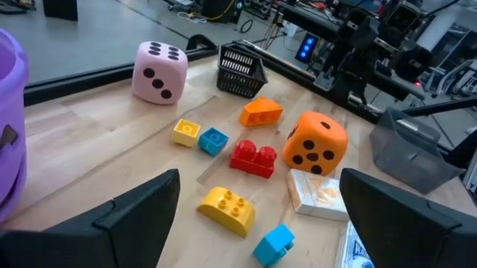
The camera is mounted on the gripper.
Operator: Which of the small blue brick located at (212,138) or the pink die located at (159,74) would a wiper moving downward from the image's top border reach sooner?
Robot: the pink die
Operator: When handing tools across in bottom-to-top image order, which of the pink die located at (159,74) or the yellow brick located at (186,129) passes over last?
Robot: the pink die
